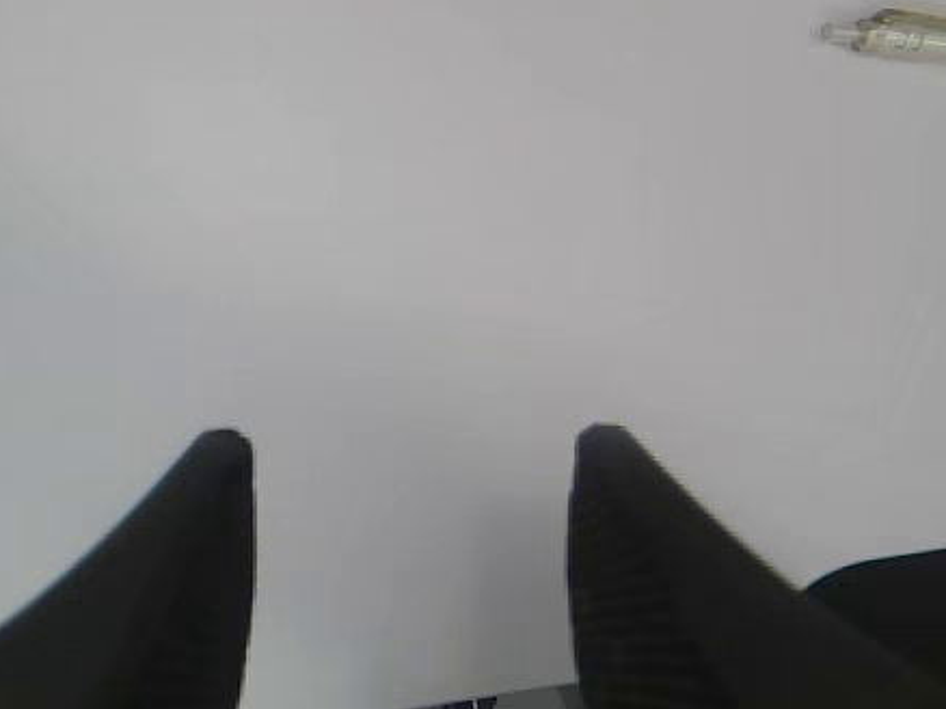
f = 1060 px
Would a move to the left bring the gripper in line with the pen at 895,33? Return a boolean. false
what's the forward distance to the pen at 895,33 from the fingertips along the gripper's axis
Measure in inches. Close to 9.8 inches.
